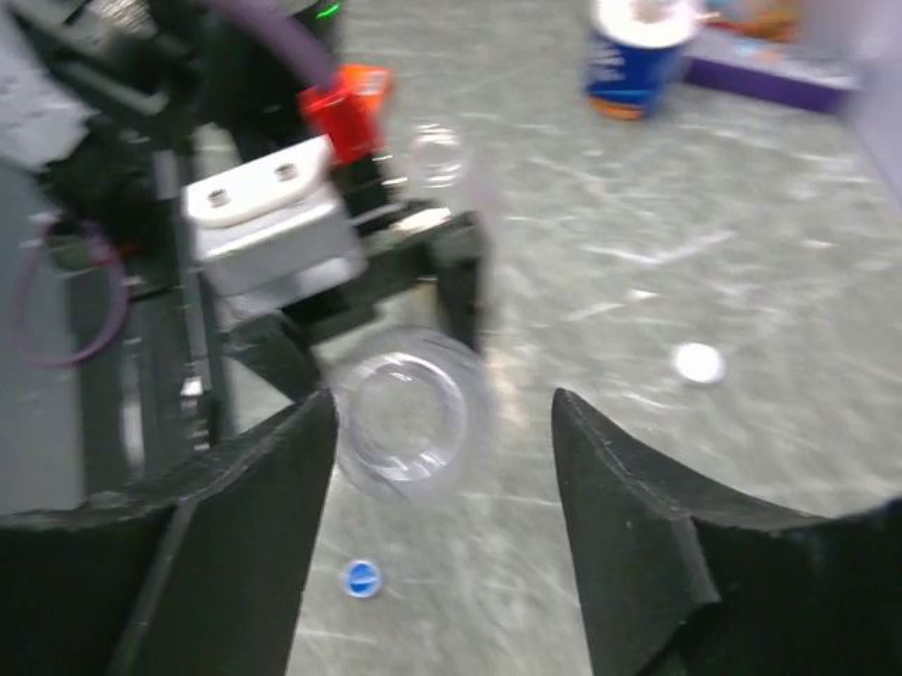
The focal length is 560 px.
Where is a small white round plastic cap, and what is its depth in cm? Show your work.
Pixel: (699, 362)
Edges: (674, 364), (725, 364)
Apparent size = 725 - 674 = 51 px
Real size ≈ 4.7 cm
Depth = focal length × real size / apparent size = 560 × 4.7 / 51 = 51.6 cm
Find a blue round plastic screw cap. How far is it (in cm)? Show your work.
Pixel: (361, 573)
Edges: (362, 561), (362, 597)
Apparent size = 597 - 561 = 36 px
Real size ≈ 2.9 cm
Depth = focal length × real size / apparent size = 560 × 2.9 / 36 = 45.1 cm
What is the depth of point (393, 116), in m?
0.650
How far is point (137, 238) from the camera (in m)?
0.590
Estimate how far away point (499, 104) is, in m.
0.650
